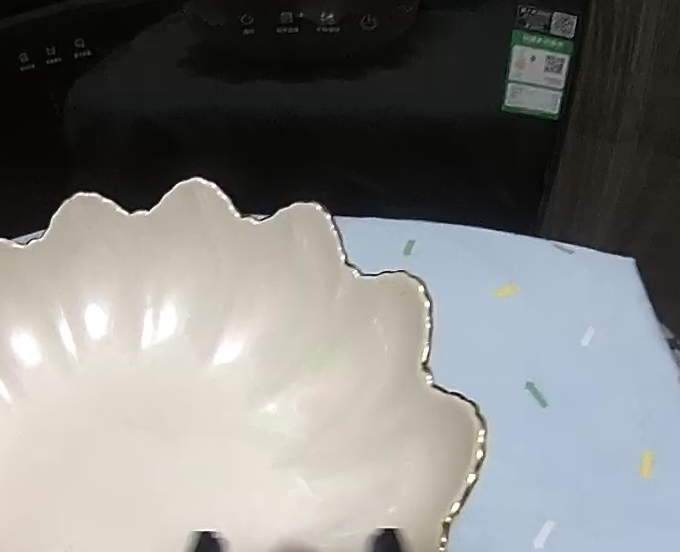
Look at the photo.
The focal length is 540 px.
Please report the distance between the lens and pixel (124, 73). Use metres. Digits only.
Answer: 0.377
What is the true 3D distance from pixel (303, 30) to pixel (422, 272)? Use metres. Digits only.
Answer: 0.190
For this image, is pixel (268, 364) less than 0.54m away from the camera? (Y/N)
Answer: Y
